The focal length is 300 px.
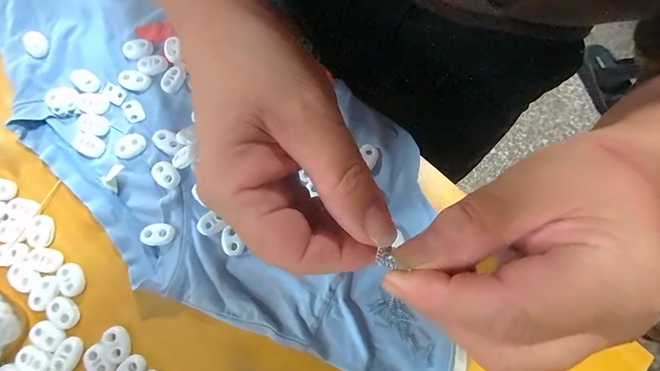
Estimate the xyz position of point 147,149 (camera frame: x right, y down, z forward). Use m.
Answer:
(-0.137, -0.027, 0.221)

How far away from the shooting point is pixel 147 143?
0.725 ft

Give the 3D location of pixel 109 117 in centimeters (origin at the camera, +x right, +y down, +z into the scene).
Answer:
(-16.9, -5.2, 22.6)

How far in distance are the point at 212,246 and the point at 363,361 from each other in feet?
0.407

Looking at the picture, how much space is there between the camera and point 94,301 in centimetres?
20.2

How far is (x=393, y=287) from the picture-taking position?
108mm

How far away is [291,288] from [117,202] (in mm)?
141

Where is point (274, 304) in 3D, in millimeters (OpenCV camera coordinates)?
(-37, 79, 197)

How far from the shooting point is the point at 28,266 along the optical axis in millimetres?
201

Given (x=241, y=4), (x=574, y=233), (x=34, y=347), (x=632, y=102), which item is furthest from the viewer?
(x=632, y=102)

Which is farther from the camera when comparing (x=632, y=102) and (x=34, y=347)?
(x=632, y=102)

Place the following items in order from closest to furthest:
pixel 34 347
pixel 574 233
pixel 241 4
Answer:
1. pixel 574 233
2. pixel 241 4
3. pixel 34 347

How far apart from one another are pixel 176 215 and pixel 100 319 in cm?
8.4

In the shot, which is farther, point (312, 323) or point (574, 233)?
point (312, 323)

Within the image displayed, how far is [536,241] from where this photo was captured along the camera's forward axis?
10.4 cm

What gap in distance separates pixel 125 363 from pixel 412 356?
0.604 ft

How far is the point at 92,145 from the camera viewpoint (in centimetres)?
22.4

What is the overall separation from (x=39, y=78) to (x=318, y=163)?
262 mm

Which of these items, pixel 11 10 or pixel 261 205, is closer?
pixel 261 205

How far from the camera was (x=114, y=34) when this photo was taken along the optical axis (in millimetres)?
241

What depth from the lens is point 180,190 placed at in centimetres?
21.4

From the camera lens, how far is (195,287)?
0.198 m

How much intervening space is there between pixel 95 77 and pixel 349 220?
24.6 cm
